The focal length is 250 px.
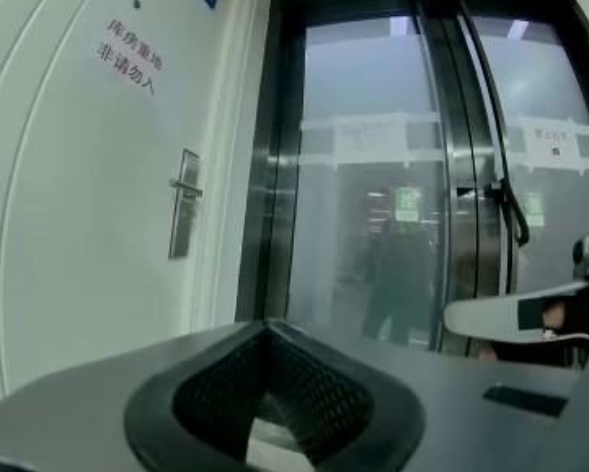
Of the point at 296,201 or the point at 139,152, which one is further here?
the point at 296,201

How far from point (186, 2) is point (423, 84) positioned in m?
1.037

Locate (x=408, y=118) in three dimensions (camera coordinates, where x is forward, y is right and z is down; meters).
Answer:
(0.979, 0.517, -0.503)

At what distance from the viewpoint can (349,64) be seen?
3.491 ft

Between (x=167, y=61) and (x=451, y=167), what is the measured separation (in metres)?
1.077

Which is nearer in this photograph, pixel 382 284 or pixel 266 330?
pixel 266 330

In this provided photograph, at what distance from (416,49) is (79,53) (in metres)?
1.362

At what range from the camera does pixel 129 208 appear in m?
0.513

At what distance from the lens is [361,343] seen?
0.277 ft

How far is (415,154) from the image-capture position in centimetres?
96.8

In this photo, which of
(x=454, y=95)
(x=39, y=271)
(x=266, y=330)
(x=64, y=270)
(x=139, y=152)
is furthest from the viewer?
(x=454, y=95)

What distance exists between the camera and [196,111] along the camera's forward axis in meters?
0.698

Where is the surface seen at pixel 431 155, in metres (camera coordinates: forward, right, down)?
(0.949, 0.582, -0.320)

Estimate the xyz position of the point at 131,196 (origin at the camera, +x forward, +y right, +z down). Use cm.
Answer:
(51.3, -39.4, -8.8)

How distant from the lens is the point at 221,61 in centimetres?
76.4

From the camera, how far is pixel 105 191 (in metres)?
0.440

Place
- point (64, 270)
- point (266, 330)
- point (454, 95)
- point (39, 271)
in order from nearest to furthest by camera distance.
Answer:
point (266, 330) < point (39, 271) < point (64, 270) < point (454, 95)

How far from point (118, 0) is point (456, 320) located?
2.696 ft

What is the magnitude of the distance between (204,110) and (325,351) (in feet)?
2.827

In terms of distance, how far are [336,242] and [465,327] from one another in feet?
2.944

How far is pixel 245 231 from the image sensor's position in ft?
3.389

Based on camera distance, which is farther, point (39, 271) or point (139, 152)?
point (139, 152)

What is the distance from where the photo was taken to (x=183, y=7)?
0.530 metres
